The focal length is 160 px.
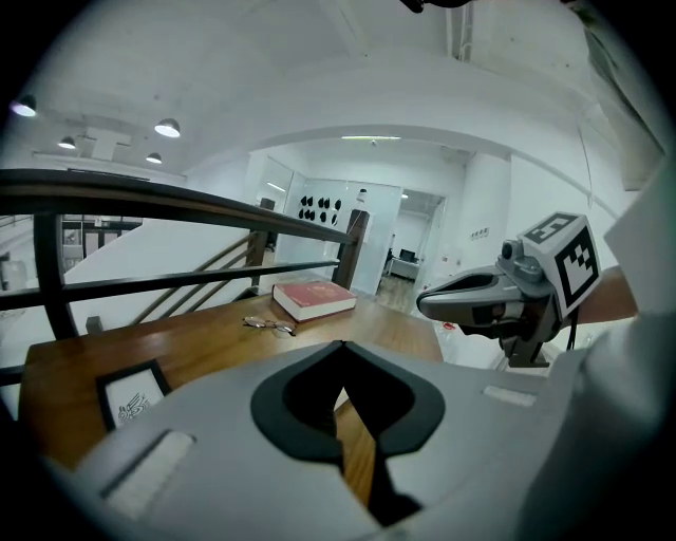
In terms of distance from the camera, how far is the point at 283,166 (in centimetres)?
317.4

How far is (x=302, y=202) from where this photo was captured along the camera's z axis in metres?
3.93

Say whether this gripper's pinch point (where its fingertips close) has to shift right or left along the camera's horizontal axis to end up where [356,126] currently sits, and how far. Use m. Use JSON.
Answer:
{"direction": "right", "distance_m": 0.158}

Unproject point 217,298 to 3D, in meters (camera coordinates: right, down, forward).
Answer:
(-1.549, 0.403, 1.702)

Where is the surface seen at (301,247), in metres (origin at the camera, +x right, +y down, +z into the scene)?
(-0.895, -0.442, 3.643)

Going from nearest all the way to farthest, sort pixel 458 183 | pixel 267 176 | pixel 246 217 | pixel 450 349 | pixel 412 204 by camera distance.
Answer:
1. pixel 246 217
2. pixel 450 349
3. pixel 458 183
4. pixel 267 176
5. pixel 412 204

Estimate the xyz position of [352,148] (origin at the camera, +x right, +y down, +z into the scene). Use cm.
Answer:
(28.2, -271.6, 316.5)

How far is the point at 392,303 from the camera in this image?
3.09 meters

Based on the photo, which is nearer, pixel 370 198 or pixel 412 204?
pixel 370 198

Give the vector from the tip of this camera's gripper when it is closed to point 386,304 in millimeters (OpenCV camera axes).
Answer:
(882, 685, 2857)

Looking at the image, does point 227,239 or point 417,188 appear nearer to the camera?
point 227,239

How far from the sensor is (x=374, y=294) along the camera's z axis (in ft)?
10.89

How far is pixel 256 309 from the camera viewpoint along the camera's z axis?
422mm

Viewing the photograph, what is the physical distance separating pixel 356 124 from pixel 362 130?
9.5 centimetres

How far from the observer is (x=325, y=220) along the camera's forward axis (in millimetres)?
3683

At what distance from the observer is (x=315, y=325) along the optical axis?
0.43 meters

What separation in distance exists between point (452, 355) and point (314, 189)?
4.13m

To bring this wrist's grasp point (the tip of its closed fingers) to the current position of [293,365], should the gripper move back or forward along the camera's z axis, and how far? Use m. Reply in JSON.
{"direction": "back", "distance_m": 0.040}

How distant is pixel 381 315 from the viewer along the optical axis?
0.61 meters

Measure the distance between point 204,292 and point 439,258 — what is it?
3.22m

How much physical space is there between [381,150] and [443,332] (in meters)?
3.52

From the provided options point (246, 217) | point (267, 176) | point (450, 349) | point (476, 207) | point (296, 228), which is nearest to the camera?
point (246, 217)

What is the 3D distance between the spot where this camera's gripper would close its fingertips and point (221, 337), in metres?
0.32

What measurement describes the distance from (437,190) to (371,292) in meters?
2.47

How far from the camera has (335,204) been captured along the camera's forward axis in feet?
11.71

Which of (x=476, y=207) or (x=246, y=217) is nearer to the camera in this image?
(x=246, y=217)

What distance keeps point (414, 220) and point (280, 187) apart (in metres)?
3.70
